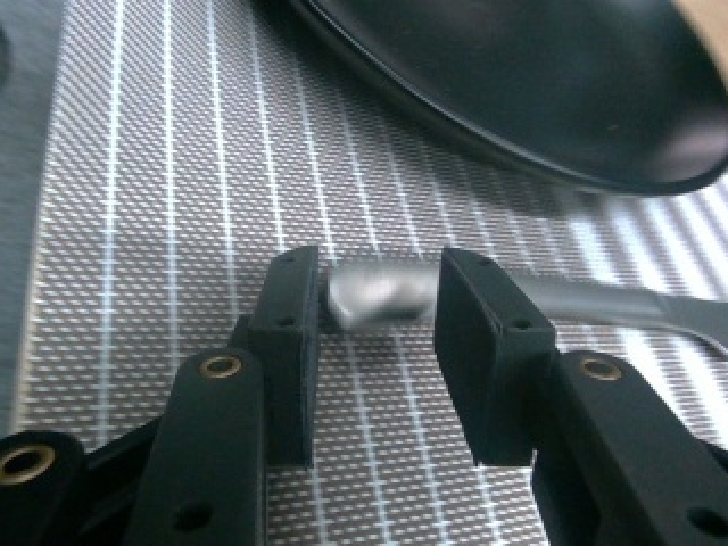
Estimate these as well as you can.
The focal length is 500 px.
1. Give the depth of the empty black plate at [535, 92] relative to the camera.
Close to 7.6 inches.
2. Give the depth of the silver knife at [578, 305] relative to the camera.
Close to 5.5 inches.
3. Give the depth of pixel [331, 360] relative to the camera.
Close to 4.3 inches.
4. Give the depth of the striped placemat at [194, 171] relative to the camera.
Close to 4.7 inches.
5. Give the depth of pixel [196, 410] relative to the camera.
Close to 2.3 inches.
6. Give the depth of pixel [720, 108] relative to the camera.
Close to 8.0 inches.
